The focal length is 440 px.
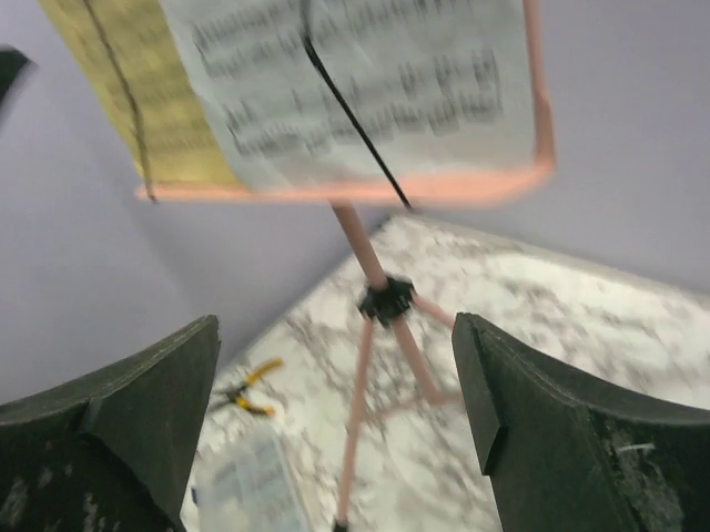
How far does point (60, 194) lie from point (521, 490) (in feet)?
2.449

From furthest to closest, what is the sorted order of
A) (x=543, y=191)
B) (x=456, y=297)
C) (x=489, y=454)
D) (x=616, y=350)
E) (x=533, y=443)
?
(x=456, y=297) > (x=543, y=191) > (x=616, y=350) > (x=489, y=454) > (x=533, y=443)

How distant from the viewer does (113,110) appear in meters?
0.400

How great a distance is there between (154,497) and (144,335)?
76.9 centimetres

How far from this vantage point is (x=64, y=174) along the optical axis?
63.9cm

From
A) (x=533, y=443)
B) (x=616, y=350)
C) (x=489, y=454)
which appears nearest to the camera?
(x=533, y=443)

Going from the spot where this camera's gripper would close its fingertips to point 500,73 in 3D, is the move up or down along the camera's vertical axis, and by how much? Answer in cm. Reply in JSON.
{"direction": "up", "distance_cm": 10.8}

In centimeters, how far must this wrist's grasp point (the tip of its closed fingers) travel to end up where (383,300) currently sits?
30.2

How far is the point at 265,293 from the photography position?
36.22 inches

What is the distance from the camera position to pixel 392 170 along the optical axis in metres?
0.255

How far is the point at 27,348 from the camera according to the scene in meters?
0.675

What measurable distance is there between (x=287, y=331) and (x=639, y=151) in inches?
25.91

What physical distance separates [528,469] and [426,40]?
189mm

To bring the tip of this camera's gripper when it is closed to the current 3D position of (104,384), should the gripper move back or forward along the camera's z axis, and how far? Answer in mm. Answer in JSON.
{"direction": "back", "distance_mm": 60}

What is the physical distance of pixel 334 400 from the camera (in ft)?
2.327

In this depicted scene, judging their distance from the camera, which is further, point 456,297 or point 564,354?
point 456,297

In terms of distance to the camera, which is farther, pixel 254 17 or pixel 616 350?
pixel 616 350

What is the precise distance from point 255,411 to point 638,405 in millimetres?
748

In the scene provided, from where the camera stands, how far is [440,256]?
871mm

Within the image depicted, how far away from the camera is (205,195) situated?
0.354m

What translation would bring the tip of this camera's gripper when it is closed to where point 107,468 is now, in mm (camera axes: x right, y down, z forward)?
(-42, 19, -67)

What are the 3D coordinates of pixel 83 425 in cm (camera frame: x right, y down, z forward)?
(-4.8, 2.7, 7.5)

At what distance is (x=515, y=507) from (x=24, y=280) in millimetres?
767

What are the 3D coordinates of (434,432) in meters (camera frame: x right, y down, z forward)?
(0.106, 0.229, 0.605)

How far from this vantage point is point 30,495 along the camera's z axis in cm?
6.4

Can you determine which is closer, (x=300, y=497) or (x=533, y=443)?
(x=533, y=443)

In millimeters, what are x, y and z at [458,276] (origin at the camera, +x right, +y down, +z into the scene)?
(187, 14, 812)
